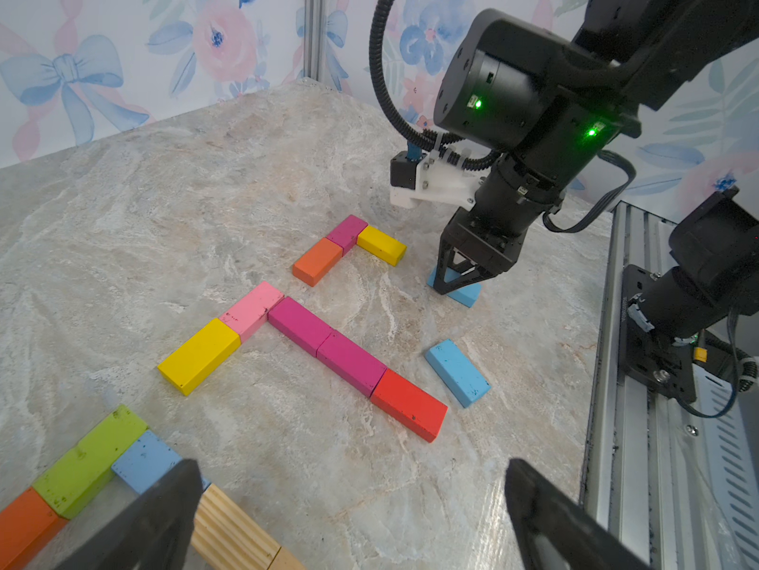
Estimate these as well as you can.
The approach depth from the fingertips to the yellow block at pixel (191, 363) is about 14.8 cm.
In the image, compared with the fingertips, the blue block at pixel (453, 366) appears higher.
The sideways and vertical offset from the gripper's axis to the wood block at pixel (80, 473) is 17.8 cm left and 10.5 cm down.
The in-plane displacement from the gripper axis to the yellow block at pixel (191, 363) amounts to 13.5 cm left and 8.2 cm down.
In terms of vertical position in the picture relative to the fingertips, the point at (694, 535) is further down.
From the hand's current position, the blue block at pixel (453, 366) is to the right.
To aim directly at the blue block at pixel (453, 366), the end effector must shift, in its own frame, down.
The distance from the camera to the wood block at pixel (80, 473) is 20.7 cm.
